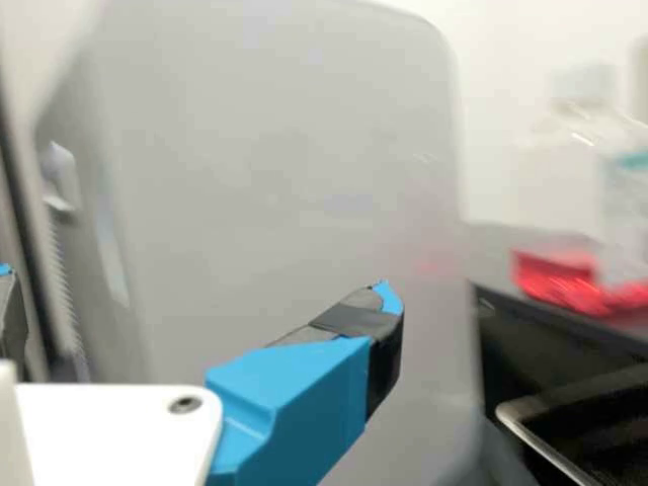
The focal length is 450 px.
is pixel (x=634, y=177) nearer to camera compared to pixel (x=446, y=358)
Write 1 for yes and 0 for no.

1

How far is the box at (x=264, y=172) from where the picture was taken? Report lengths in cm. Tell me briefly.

I'd estimate 25.9 cm.

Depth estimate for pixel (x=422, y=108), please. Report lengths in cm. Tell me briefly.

I'd say 32.2 cm.

